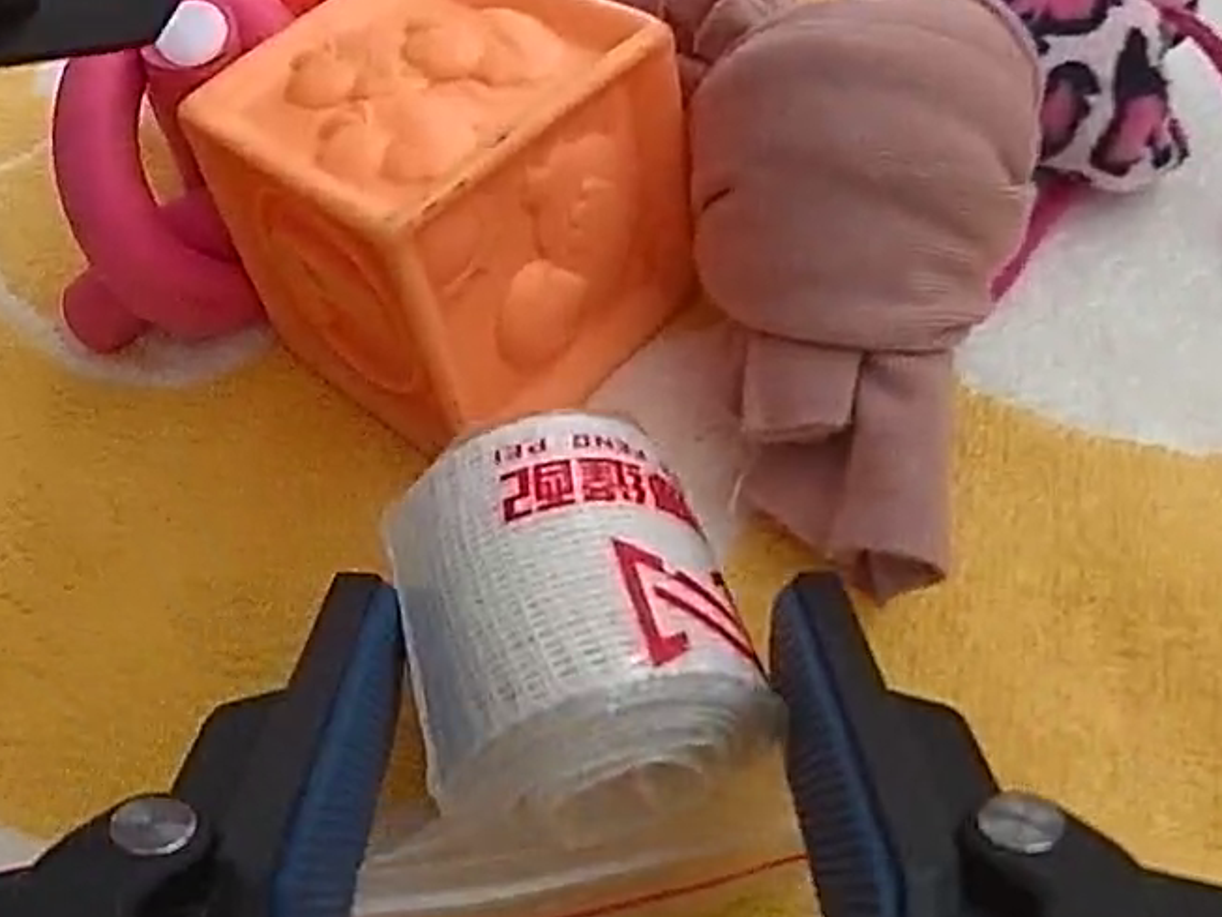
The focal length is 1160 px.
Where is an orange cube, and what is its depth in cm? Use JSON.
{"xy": [447, 184], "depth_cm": 14.1}
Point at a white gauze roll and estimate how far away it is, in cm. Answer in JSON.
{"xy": [578, 625], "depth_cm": 10.7}
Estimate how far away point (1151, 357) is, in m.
0.168
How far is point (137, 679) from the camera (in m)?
0.154
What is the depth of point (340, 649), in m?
0.103
